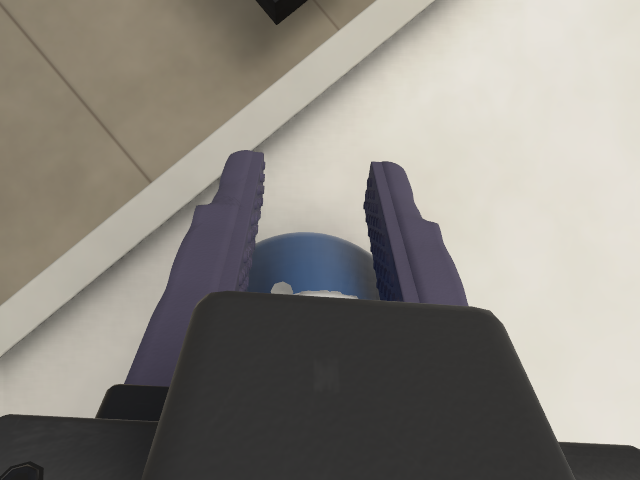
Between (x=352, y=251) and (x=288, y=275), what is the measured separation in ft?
0.10

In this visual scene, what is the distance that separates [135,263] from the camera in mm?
288

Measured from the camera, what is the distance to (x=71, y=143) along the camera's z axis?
102.5 centimetres

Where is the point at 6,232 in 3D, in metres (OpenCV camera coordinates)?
(-0.621, -0.015, 1.013)

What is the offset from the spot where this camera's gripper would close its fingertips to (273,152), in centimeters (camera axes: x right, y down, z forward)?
(-2.5, -3.1, 12.7)

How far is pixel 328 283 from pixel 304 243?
29 mm

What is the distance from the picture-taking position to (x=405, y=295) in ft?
0.35

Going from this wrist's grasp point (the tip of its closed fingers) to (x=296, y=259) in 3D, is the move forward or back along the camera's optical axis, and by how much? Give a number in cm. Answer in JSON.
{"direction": "back", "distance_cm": 3.0}

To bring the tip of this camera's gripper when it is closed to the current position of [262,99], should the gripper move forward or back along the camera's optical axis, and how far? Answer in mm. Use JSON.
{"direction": "forward", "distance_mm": 100}

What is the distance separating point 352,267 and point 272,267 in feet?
0.07

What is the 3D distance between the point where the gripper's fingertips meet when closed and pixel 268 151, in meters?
0.13

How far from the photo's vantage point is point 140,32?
1.04m

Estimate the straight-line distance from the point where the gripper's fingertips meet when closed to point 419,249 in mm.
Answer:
58

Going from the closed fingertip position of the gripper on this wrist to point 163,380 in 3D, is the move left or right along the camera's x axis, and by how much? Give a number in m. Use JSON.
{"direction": "left", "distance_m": 0.023}

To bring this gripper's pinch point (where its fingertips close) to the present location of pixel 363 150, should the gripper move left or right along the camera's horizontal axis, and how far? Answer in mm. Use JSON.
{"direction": "right", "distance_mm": 27}

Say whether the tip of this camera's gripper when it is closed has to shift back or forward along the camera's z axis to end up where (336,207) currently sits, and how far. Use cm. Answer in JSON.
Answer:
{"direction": "forward", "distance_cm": 12.8}

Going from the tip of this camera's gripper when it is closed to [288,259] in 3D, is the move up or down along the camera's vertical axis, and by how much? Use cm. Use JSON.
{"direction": "down", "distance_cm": 2.5}

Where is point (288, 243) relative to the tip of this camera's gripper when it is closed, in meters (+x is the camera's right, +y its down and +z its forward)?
(-0.008, 0.021, -0.017)

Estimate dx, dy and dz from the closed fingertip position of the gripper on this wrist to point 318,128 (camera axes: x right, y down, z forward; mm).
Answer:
(1, -45, 129)

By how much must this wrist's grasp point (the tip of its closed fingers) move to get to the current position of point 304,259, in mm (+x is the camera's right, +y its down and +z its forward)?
(-3, 25, -30)
